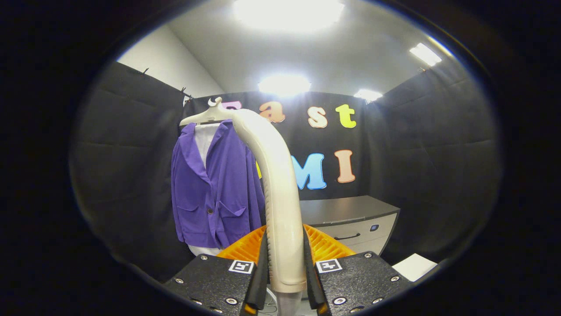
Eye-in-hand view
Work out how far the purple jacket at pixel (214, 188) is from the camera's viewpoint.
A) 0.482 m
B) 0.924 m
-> A
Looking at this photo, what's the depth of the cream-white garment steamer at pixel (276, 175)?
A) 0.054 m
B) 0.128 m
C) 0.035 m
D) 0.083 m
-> B
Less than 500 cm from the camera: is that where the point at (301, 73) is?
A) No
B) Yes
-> B
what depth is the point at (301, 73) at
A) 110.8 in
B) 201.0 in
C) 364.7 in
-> A
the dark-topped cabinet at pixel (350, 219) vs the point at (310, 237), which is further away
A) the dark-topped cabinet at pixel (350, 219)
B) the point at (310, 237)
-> A
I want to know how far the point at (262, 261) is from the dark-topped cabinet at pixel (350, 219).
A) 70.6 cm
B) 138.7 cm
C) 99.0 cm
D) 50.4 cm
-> D
